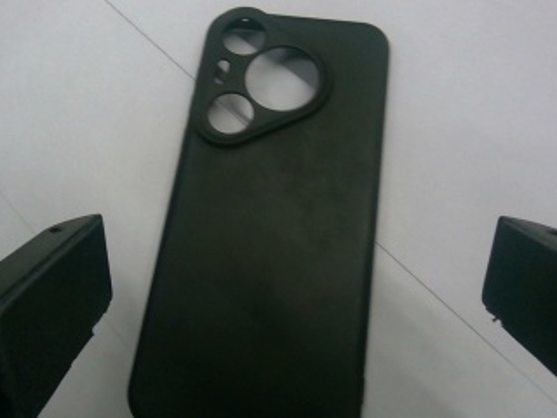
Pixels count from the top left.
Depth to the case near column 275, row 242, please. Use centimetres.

14

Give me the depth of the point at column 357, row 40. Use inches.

6

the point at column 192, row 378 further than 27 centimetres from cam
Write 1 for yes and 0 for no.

0

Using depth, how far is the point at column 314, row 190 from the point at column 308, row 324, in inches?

2

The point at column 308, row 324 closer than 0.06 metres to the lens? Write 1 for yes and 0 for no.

0

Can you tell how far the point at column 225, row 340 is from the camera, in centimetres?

13

